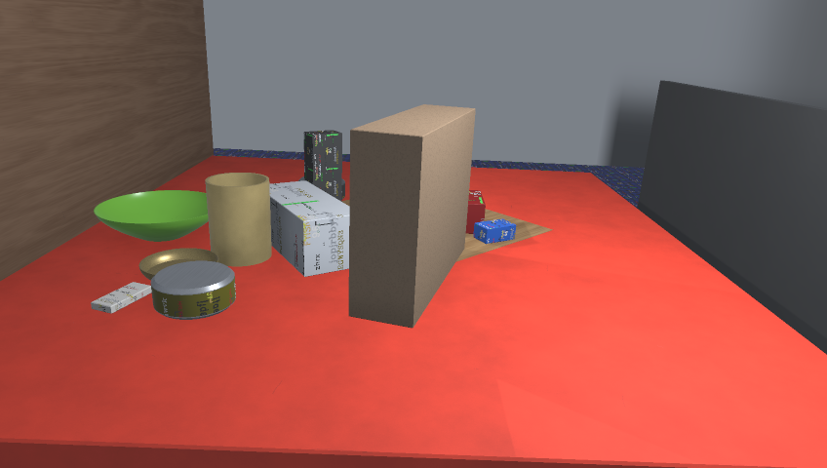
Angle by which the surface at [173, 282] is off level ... 0 deg
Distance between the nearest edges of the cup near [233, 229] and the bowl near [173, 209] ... 2.7cm
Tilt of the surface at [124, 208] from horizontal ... 44 deg
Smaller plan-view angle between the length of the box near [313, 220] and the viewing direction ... 33 deg
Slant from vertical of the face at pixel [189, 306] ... 0 deg
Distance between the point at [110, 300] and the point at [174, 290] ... 8.4cm
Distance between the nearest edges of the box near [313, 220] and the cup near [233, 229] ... 0.8cm
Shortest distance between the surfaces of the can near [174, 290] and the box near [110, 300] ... 1.9cm
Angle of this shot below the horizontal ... 19 deg
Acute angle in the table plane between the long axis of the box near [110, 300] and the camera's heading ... 18 deg
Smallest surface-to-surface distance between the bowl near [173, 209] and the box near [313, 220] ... 4.8cm
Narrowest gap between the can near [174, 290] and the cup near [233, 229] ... 6.5cm
